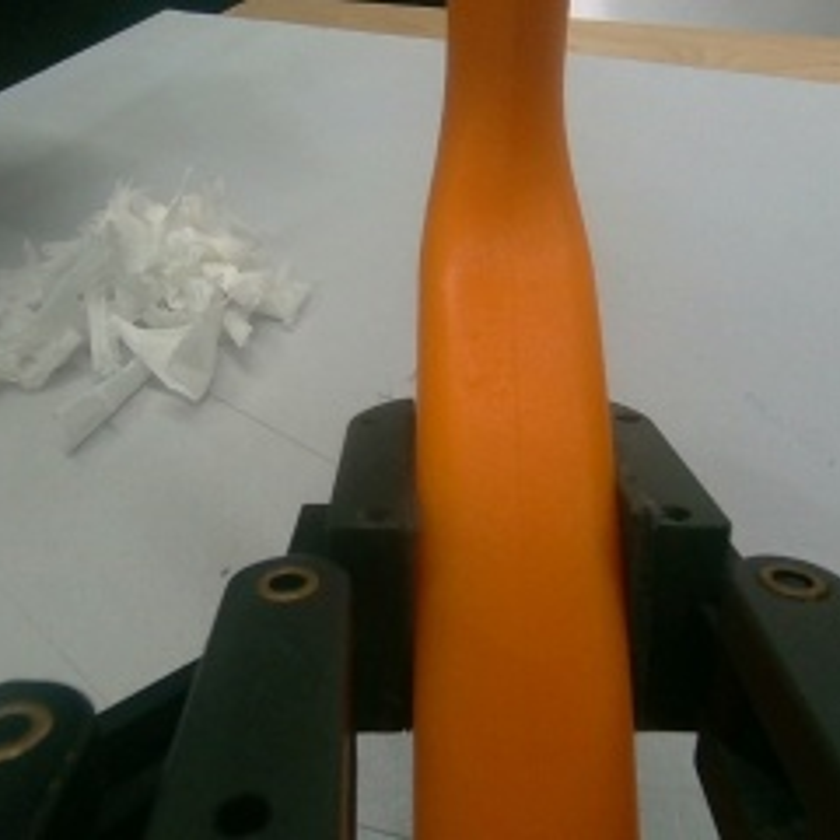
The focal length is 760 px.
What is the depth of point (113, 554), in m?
0.230
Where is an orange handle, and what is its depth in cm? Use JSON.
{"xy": [523, 628], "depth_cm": 7.7}
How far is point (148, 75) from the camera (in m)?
0.530
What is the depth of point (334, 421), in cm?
25.4
